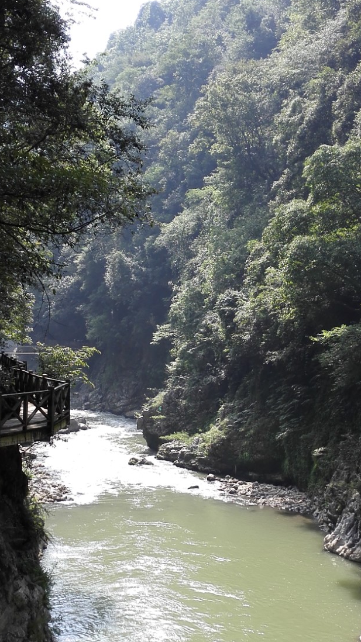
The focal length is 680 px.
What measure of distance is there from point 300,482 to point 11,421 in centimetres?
1770

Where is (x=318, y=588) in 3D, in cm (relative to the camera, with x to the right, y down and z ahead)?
(366, 708, 1724)

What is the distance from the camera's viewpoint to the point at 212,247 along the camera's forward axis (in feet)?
136

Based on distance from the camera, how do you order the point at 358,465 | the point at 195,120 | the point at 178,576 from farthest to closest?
the point at 195,120 > the point at 358,465 > the point at 178,576

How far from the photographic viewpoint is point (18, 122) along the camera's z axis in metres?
13.1

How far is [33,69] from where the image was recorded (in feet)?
42.2

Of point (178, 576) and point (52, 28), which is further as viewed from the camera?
point (178, 576)

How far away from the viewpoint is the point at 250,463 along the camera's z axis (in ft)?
95.2

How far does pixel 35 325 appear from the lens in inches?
2728

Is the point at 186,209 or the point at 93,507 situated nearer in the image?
the point at 93,507

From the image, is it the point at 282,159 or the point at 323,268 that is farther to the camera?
the point at 282,159

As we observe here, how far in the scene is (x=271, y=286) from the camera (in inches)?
1160

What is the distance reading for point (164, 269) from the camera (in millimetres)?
57295

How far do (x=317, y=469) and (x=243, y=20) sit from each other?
61425mm

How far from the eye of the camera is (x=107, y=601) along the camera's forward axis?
15.9 meters

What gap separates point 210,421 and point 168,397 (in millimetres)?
4306

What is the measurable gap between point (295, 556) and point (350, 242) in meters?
11.5

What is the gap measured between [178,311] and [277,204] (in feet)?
28.5

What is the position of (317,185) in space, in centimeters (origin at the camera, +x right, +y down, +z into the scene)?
(537, -520, 2733)

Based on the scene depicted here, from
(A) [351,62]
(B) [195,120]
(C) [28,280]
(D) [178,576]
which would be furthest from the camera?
(B) [195,120]

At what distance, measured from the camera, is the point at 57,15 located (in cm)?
1377

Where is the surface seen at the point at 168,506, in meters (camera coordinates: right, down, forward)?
(-0.45, 6.92, 24.92)

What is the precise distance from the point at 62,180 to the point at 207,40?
7107 centimetres
